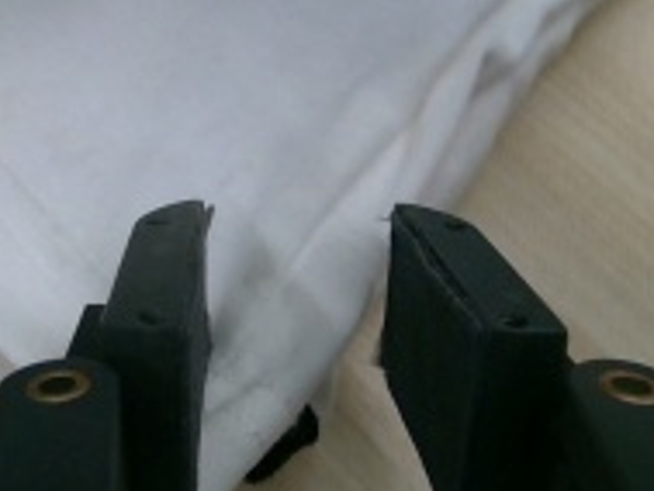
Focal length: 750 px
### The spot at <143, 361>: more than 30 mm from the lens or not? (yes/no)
yes

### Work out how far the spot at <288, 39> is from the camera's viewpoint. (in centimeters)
14.3 cm

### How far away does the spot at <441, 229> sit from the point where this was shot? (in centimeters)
9.3 cm

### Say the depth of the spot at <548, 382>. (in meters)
0.074 m

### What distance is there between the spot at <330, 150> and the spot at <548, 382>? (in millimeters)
58 mm

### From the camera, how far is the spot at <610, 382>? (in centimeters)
7.4 cm

